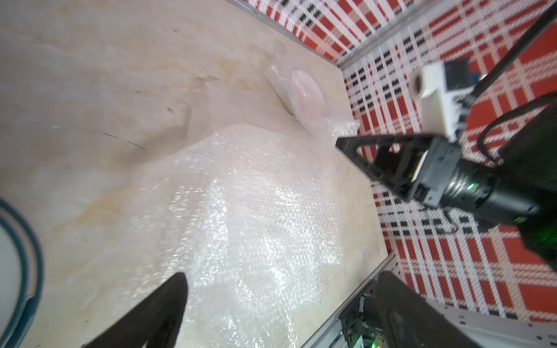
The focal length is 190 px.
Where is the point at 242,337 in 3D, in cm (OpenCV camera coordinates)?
(-5.8, 23.6, 29.7)

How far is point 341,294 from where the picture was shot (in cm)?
47.8

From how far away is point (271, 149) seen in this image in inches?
17.06

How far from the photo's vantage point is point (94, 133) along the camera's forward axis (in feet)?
0.806

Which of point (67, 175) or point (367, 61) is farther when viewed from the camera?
point (367, 61)

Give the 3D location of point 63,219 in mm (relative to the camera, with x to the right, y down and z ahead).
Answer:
(-236, 48, 212)

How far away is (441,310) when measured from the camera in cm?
41.3

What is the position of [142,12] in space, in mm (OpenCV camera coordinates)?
(-230, -250, 325)

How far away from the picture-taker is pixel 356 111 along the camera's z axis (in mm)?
832

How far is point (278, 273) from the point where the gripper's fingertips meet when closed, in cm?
30.0

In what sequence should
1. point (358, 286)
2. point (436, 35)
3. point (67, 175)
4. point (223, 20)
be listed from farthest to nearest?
point (436, 35) → point (358, 286) → point (223, 20) → point (67, 175)

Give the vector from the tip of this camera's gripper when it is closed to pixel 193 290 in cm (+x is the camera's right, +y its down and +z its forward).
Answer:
(-12.0, 10.3, 17.4)

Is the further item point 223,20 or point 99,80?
point 223,20

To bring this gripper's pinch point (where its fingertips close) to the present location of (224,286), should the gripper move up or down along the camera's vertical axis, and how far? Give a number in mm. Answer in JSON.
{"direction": "down", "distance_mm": 114}

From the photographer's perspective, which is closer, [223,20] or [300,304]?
[300,304]

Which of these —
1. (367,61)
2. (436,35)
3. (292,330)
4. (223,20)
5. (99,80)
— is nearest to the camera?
(99,80)

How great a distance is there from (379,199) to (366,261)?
27.4 centimetres

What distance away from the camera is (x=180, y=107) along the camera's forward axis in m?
0.325

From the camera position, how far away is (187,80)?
346mm

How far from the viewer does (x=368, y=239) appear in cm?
63.2

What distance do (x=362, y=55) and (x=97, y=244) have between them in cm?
94.2

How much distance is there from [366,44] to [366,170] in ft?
2.478

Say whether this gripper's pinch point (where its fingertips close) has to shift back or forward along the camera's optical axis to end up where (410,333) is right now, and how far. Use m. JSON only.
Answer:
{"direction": "back", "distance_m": 0.021}

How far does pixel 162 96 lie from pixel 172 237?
0.204 meters

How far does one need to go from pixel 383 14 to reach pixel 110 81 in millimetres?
797

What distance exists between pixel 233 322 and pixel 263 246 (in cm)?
11.2

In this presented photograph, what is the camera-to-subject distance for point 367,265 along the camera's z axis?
591 mm
